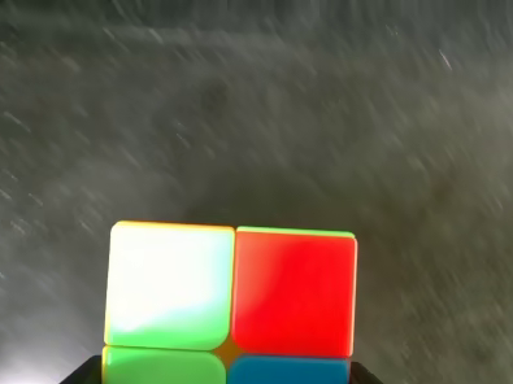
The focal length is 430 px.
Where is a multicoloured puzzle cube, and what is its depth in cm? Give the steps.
Pixel: (231, 297)
Endpoints: (107, 343), (351, 354)
Apparent span = sqrt((351 - 107)^2 + (354 - 343)^2) = 244 px
Real span: about 4.8 cm
Depth = focal length * real span / apparent span = 430 * 4.8 / 244 = 8.5 cm
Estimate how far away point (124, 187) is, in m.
0.162
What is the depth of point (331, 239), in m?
0.085
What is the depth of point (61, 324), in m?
0.153
